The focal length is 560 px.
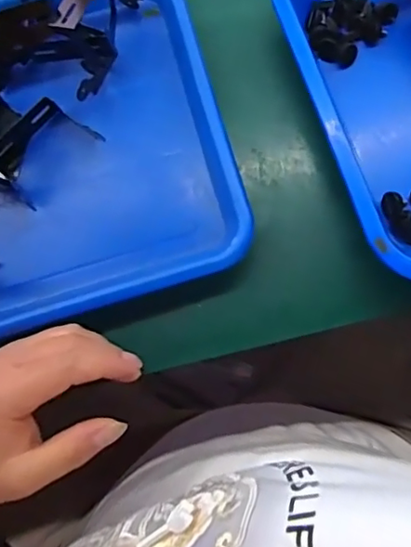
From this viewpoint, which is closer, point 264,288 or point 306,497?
point 306,497

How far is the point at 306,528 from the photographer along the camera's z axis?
257 millimetres

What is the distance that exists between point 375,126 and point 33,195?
0.259 metres

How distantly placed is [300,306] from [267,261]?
1.60 inches

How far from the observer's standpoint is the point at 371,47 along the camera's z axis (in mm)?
400

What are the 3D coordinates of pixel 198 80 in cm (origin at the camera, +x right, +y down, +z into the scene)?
(-0.5, -14.0, 38.6)

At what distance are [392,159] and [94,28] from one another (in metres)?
0.235

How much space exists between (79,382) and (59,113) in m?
0.197

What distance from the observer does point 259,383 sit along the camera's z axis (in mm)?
630

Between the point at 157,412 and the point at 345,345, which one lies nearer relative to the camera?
the point at 345,345

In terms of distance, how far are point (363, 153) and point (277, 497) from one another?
0.784 ft

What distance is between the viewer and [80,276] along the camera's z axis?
401mm

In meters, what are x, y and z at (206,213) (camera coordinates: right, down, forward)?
(0.002, -0.044, 0.393)

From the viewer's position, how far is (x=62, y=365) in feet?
1.105

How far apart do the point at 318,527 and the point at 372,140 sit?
0.263m

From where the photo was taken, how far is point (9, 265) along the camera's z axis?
16.29 inches

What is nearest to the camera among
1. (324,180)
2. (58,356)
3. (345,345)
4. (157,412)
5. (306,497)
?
(306,497)

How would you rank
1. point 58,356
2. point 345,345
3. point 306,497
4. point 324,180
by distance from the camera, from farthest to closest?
point 345,345, point 324,180, point 58,356, point 306,497

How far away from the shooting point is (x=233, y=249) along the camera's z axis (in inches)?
14.35

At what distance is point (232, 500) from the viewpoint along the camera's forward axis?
29.7cm

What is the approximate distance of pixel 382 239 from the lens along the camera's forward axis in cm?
33.5

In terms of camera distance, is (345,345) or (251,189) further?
(345,345)

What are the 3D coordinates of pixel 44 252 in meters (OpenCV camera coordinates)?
(-0.112, -0.019, 0.414)
